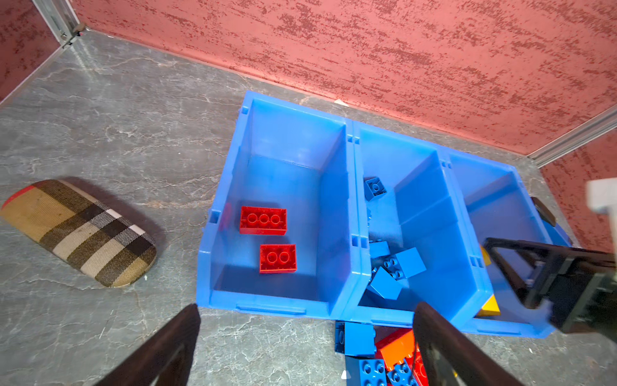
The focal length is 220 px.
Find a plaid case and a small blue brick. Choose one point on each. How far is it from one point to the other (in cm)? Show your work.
Plaid case: pixel (78, 228), depth ≈ 23.1 cm
Small blue brick: pixel (367, 370), depth ≈ 24.2 cm
Difference in the image plane ≈ 34.8 cm
Depth difference = 24.2 - 23.1 = 1.1 cm
Straight-line distance = √(difference in the image plane² + depth difference²) = √(34.8² + 1.1²) = 34.8 cm
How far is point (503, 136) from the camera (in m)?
0.605
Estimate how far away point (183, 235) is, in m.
0.290
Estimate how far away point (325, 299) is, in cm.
26.1
